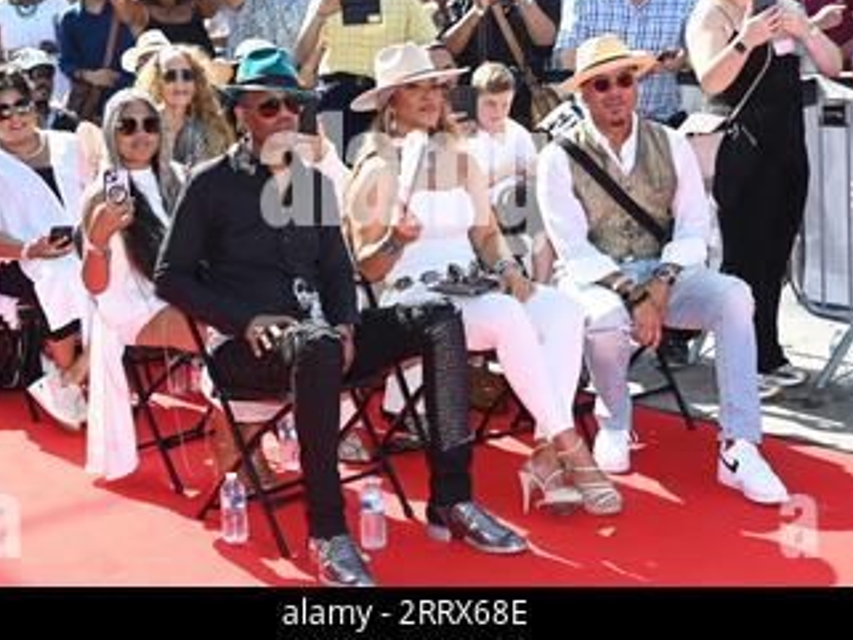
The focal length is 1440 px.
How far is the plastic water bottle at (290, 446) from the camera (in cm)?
528.9
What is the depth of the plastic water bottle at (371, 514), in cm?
438.3
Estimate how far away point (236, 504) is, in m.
4.480
